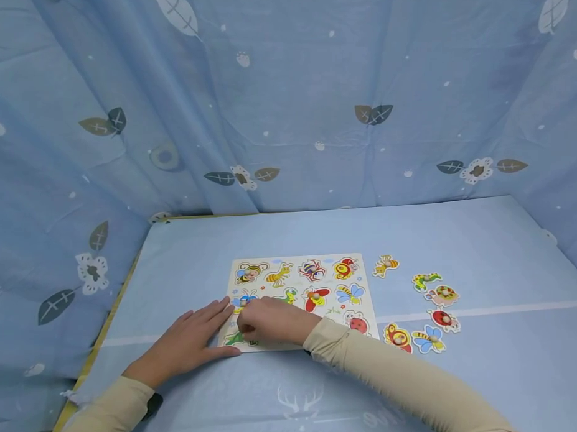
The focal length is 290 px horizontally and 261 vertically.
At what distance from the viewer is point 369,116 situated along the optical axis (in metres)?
0.59

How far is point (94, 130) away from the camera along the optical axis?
0.60m

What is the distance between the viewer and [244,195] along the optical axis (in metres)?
0.77

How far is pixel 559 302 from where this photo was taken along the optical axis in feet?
1.65

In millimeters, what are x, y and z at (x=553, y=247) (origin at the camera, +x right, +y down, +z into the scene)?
(630, 83, 645)

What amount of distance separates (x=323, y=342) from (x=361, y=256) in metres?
0.30

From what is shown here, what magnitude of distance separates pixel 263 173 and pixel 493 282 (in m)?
0.58

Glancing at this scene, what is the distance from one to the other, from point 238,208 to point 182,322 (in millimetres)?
365

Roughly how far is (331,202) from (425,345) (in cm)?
43.1

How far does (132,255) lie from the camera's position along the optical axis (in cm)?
71.2

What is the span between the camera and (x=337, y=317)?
57.0 centimetres

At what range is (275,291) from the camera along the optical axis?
2.049 ft

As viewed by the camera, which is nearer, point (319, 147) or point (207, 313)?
point (207, 313)

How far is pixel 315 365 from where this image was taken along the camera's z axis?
20.25 inches

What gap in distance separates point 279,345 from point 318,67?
0.56m

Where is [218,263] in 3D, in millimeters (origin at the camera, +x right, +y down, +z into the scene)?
(-170, 128, 736)

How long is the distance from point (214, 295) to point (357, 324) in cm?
33.9

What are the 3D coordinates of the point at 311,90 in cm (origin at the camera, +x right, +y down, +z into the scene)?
(4.4, -26.6, 55.7)

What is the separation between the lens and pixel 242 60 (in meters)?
0.52
